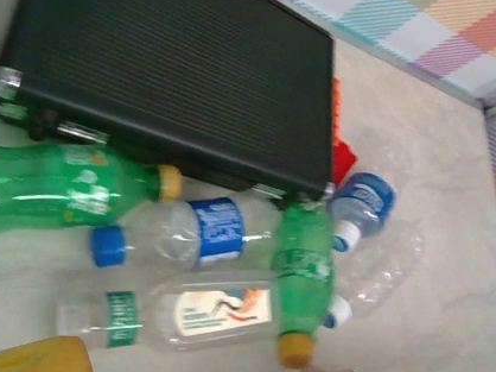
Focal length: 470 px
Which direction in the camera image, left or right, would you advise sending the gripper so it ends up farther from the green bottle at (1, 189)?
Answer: Right
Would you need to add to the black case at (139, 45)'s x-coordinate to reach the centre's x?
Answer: Yes
